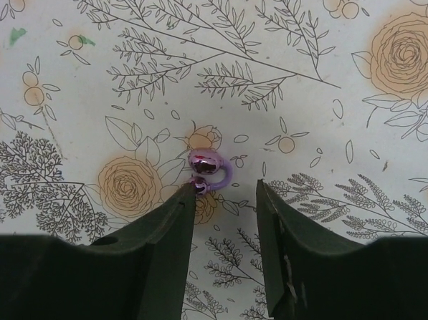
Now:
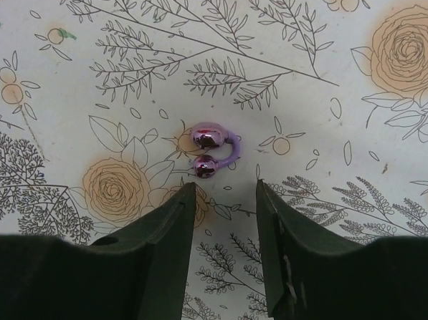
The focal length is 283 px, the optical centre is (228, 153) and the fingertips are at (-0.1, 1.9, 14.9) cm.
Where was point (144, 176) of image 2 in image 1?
[156, 173]
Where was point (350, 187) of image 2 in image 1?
[352, 184]
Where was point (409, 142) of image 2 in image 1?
[407, 141]
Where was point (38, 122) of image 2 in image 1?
[57, 123]
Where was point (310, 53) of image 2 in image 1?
[313, 57]
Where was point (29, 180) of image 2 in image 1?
[48, 178]
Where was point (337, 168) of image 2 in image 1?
[339, 166]
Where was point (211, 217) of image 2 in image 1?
[219, 212]
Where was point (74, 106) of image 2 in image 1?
[91, 107]
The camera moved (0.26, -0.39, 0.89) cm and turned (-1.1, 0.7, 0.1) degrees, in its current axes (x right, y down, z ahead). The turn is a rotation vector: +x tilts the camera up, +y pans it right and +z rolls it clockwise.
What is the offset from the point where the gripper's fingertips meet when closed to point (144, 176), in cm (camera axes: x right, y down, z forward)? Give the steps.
In image 1: (156, 173)
Lens distortion: small
Corrected for the turn = (156, 173) rotated by (1.1, -0.7, -0.1) degrees = (152, 168)
Shift in x = 152 − 144 = 8 px, too small to triangulate
Estimated depth ≈ 15.9 cm
Right of the camera = (x − centre x) × depth / focal length = (144 − 228) × 15.9 / 283 = -4.7 cm
Down from the camera = (y − centre y) × depth / focal length = (176 − 153) × 15.9 / 283 = 1.3 cm
Offset = (right, down, depth) − fingertips = (-4.7, 1.3, 15.9) − (-0.1, 1.9, 14.9) = (-4.6, -0.6, 1.0) cm
Between the fingers? maybe
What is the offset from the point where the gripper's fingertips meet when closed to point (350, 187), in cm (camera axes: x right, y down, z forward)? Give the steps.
In image 1: (352, 184)
Lens distortion: small
Corrected for the turn = (352, 184) rotated by (1.1, -0.7, -0.1) degrees = (348, 178)
Shift in y = 178 − 187 = -9 px, too small to triangulate
Estimated depth ≈ 15.1 cm
Right of the camera = (x − centre x) × depth / focal length = (350 − 228) × 15.1 / 283 = 6.5 cm
Down from the camera = (y − centre y) × depth / focal length = (187 − 153) × 15.1 / 283 = 1.8 cm
Offset = (right, down, depth) − fingertips = (6.5, 1.8, 15.1) − (-0.1, 1.9, 14.9) = (6.6, -0.1, 0.2) cm
Between the fingers? no
